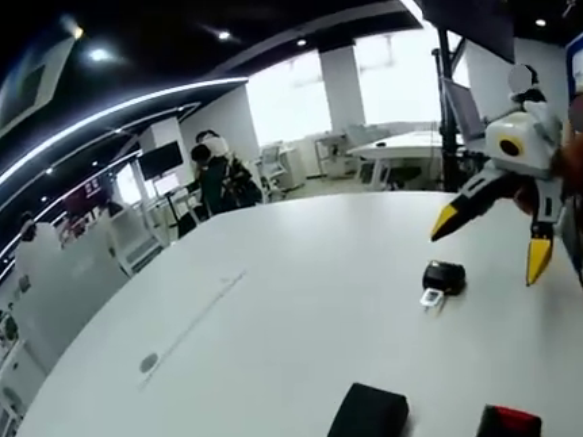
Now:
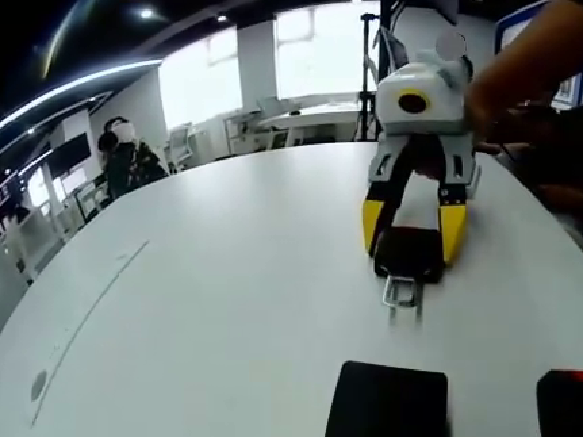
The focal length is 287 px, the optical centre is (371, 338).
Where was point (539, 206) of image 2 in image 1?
[567, 265]
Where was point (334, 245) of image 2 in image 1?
[383, 300]
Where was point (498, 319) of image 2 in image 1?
[479, 368]
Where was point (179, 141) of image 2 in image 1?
[271, 158]
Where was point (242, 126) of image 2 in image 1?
[333, 148]
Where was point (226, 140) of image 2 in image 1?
[317, 160]
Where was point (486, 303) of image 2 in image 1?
[475, 355]
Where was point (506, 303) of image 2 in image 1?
[491, 356]
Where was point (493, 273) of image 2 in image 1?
[491, 332]
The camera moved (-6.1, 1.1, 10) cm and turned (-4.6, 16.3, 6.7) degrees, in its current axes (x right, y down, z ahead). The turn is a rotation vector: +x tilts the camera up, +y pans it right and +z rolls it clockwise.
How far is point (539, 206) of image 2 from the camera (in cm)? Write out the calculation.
Match in image 1: (567, 265)
Lens distortion: too large to triangulate
Depth: about 33.2 cm
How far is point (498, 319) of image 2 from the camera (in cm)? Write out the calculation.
Match in image 1: (479, 368)
Lens distortion: too large to triangulate
Depth: about 18.8 cm
